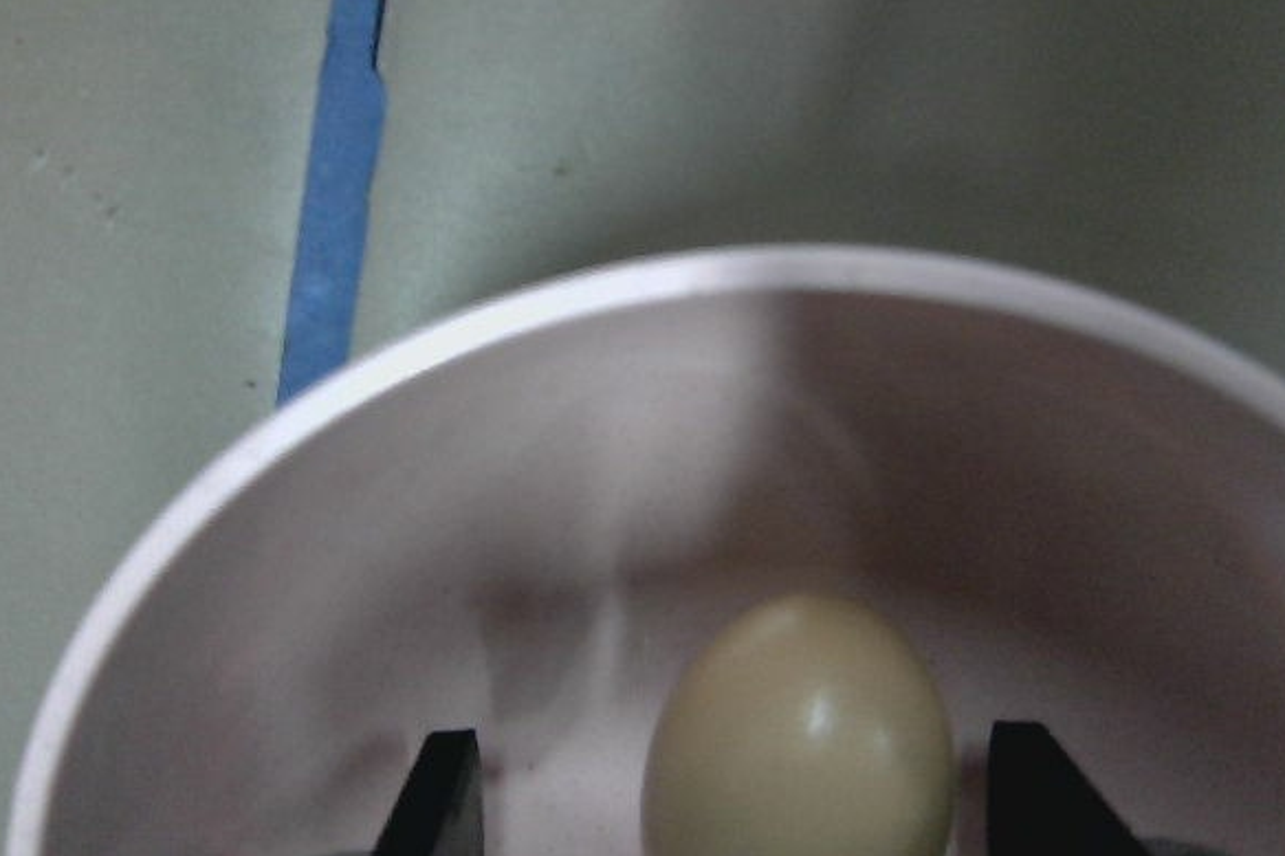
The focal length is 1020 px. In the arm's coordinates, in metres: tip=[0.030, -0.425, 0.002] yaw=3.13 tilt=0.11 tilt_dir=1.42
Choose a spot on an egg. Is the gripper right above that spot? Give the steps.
Egg: at (799, 769)
Going straight down, the gripper lands at: (729, 770)
Offset right in the image ≈ 0.007 m
Offset up in the image ≈ 0.018 m
Image right, in the arm's axes = (cos(yaw), sin(yaw)) = (cos(3.13), sin(3.13)) = (-1.000, 0.012)
Image up, in the arm's axes = (-sin(yaw), cos(yaw)) = (-0.012, -1.000)
Move = offset right × image right + offset up × image up = 0.007 × (-1.000, 0.012) + 0.018 × (-0.012, -1.000) = (-0.007, -0.018) m
Target = tip + move = (0.030, -0.425) + (-0.007, -0.018) = (0.023, -0.443) m
Length of the move = √((-0.007)² + (-0.018)²) = 0.019 m
Lined up (within 0.02 m)? 0.019 < 0.02, so yes
